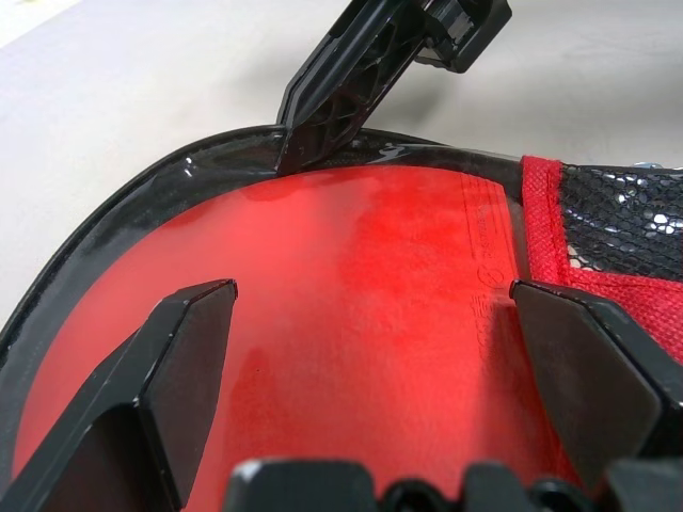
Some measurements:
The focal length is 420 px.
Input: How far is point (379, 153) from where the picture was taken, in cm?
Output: 15.9
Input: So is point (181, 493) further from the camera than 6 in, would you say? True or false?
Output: False
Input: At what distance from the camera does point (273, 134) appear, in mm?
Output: 146
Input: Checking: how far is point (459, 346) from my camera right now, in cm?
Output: 10.5
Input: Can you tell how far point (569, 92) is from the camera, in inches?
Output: 8.4
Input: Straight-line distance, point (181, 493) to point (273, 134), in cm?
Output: 11.2
